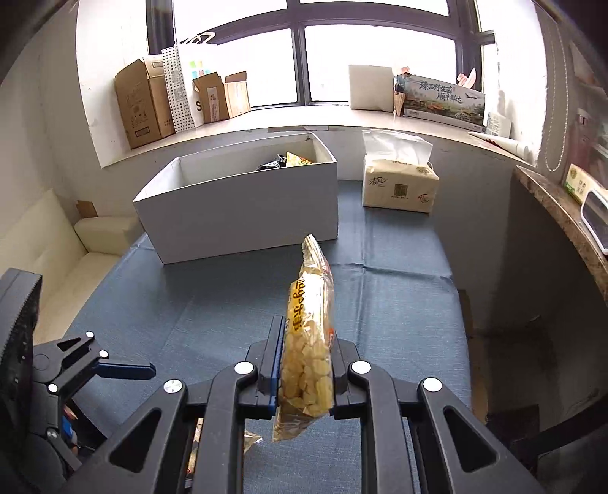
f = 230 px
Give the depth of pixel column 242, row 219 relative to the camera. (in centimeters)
30.5 cm
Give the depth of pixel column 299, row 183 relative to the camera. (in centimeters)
28.0 cm
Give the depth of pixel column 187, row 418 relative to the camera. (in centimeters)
6.2 cm
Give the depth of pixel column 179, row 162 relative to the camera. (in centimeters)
41.1 cm
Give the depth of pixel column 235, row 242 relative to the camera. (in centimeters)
32.8 cm
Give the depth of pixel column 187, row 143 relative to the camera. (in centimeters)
53.0 cm
